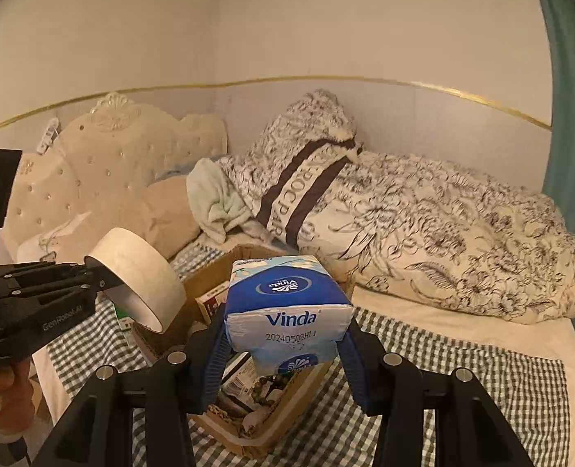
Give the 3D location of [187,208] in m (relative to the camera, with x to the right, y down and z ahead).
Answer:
(-0.316, -0.083, 0.760)

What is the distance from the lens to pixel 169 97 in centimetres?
131.7

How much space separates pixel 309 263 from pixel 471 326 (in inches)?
21.96

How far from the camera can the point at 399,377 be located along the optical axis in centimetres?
6.1

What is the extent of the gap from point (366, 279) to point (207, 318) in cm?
35.9

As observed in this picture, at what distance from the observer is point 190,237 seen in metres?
0.743

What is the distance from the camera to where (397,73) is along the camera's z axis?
0.972 meters

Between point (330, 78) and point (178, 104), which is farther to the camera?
point (178, 104)

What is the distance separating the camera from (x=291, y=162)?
662 mm

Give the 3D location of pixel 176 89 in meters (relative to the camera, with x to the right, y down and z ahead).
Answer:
(-0.713, -0.942, 1.343)

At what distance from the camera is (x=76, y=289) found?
0.364 ft

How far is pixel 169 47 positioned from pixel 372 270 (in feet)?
5.654

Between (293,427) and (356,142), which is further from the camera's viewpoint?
(356,142)

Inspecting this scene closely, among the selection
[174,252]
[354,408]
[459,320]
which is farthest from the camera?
[174,252]

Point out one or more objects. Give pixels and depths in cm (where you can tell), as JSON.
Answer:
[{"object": "checked cloth", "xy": [504, 399]}, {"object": "Vinda tissue pack", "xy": [287, 304], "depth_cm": 9.1}, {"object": "cardboard box", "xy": [243, 432], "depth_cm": 17.6}]

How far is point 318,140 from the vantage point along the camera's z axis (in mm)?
703

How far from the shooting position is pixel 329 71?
1.156 metres

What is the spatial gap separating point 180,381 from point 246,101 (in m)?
1.739
